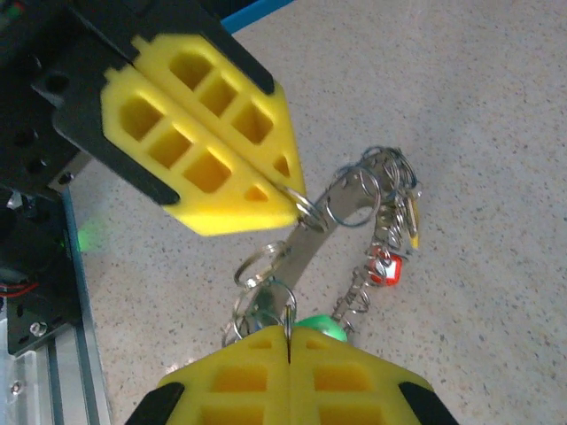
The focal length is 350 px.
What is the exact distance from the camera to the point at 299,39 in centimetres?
50.0

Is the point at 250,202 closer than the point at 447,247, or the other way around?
the point at 250,202

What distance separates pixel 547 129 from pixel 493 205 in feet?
0.339

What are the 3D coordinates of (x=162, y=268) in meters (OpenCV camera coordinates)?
(-0.121, 0.052, 0.343)

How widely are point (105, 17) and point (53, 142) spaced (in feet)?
0.145

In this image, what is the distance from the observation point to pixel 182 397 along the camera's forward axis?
5.9 centimetres

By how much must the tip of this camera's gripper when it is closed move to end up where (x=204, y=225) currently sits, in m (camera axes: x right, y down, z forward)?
(-0.025, -0.032, 0.009)

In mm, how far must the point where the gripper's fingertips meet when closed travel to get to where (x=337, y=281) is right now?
207

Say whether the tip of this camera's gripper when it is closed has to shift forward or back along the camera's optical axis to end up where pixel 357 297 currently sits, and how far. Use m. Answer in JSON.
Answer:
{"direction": "forward", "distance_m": 0.191}

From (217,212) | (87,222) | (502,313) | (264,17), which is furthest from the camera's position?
(264,17)

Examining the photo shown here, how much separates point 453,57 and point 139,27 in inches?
16.41

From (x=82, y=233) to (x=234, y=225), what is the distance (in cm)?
36.3

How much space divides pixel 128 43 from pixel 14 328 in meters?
0.361

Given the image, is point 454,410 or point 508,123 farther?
point 508,123

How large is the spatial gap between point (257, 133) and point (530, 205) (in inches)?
11.13

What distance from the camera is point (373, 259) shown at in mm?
283

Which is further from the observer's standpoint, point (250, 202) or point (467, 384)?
point (467, 384)

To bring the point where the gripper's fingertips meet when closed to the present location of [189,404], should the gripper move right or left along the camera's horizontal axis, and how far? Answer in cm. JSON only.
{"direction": "left", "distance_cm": 1.7}

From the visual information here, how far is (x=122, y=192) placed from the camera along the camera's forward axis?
0.415 meters

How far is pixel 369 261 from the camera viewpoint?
289 millimetres

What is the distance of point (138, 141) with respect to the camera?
9.3 centimetres

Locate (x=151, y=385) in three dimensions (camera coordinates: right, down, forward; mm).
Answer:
(-110, 140, 284)

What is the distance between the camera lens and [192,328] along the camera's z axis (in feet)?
0.990

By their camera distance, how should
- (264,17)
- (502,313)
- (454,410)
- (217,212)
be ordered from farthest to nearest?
1. (264,17)
2. (502,313)
3. (454,410)
4. (217,212)

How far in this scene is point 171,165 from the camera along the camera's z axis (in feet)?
0.324

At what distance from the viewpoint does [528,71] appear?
36.8cm

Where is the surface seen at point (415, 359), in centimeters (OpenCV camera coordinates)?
(9.4, 10.4, 25.0)
